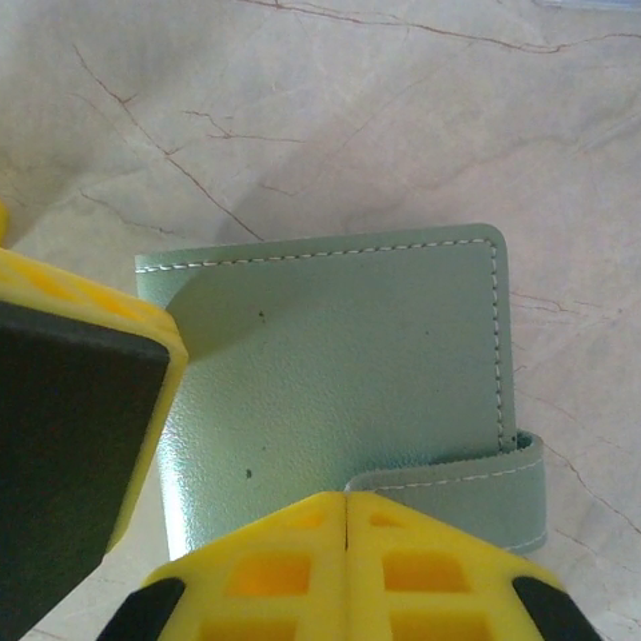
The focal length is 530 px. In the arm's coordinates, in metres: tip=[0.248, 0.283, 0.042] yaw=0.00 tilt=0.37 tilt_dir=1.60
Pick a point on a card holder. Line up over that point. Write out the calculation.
Card holder: pixel (343, 347)
Going straight down, the gripper lands at: (345, 494)
Offset right in the image ≈ 0.000 m
Offset up in the image ≈ 0.029 m
Image right, in the arm's axes = (cos(yaw), sin(yaw)) = (cos(0.00), sin(0.00)) = (1.000, 0.000)
Image up, in the arm's axes = (-sin(yaw), cos(yaw)) = (0.000, 1.000)
Move = offset right × image right + offset up × image up = 0.000 × (1.000, 0.000) + 0.029 × (0.000, 1.000) = (0.000, 0.029) m
New position = tip + move = (0.248, 0.283) + (0.000, 0.029) = (0.248, 0.312) m
Length of the move = √(0.000² + 0.029²) = 0.029 m
Already lined up (within 0.02 m)? 0.029 ≥ 0.02, so no
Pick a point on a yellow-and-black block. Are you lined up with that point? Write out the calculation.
Yellow-and-black block: pixel (36, 428)
Going straight down, the gripper lands at: (345, 494)
Offset right in the image ≈ -0.029 m
Offset up in the image ≈ 0.028 m
Image right, in the arm's axes = (cos(yaw), sin(yaw)) = (cos(0.00), sin(0.00)) = (1.000, 0.000)
Image up, in the arm's axes = (-sin(yaw), cos(yaw)) = (0.000, 1.000)
Move = offset right × image right + offset up × image up = -0.029 × (1.000, 0.000) + 0.028 × (0.000, 1.000) = (-0.029, 0.028) m
New position = tip + move = (0.248, 0.283) + (-0.029, 0.028) = (0.219, 0.311) m
Length of the move = √((-0.029)² + 0.028²) = 0.040 m
Lined up (within 0.02 m)? 0.040 ≥ 0.02, so no
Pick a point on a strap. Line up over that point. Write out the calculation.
Strap: pixel (450, 488)
Going straight down, the gripper lands at: (345, 494)
Offset right in the image ≈ 0.021 m
Offset up in the image ≈ 0.002 m
Image right, in the arm's axes = (cos(yaw), sin(yaw)) = (cos(0.00), sin(0.00)) = (1.000, 0.000)
Image up, in the arm's axes = (-sin(yaw), cos(yaw)) = (0.000, 1.000)
Move = offset right × image right + offset up × image up = 0.021 × (1.000, 0.000) + 0.002 × (0.000, 1.000) = (0.021, 0.002) m
New position = tip + move = (0.248, 0.283) + (0.021, 0.002) = (0.269, 0.285) m
Length of the move = √(0.021² + 0.002²) = 0.021 m
Already lined up (within 0.02 m)? 0.021 ≥ 0.02, so no
